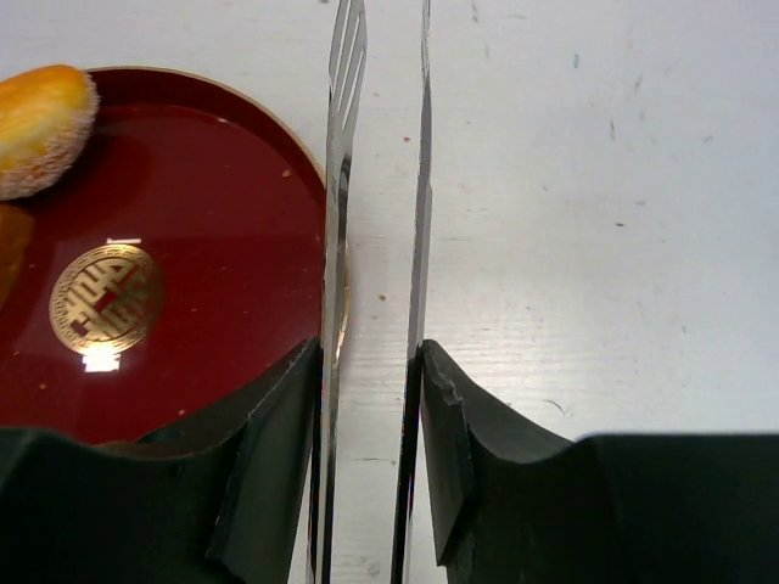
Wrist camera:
The round bun near 46,102 lies ahead of the gripper tips, along the gripper axis, by 6.9 inches.
The axial distance from the jaws to the plate near 168,282 is 4.3 inches.
The plate near 168,282 lies to the gripper's left.
Compared with the jaws, the round bun near 46,102 is off to the left.
